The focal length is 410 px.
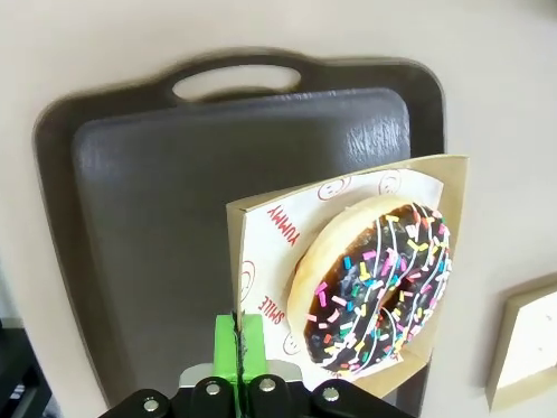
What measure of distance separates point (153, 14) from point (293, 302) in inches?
8.58

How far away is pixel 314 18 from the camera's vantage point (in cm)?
26.7

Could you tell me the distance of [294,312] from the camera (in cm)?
15.9

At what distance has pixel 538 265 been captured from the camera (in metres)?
0.352

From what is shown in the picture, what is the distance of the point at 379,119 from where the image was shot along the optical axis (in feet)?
0.947

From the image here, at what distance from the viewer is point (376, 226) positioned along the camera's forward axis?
15.8 cm

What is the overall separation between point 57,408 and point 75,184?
1.426 meters

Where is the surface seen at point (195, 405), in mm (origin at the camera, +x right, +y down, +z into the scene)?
(-20, 49, 93)

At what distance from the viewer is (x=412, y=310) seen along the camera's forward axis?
0.178 meters

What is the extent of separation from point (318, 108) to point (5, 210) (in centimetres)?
25.9

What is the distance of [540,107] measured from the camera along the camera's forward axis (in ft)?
1.003

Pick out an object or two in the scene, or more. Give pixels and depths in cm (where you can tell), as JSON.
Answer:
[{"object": "donut", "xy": [377, 281], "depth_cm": 16.1}, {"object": "box wall", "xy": [236, 242]}]

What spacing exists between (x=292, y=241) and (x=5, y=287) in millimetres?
1332

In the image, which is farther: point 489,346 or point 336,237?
point 489,346

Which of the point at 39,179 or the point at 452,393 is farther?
the point at 452,393

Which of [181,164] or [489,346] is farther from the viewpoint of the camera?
[489,346]

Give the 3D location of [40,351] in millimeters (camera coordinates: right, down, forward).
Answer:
(-219, 133, 315)

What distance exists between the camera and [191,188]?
287mm
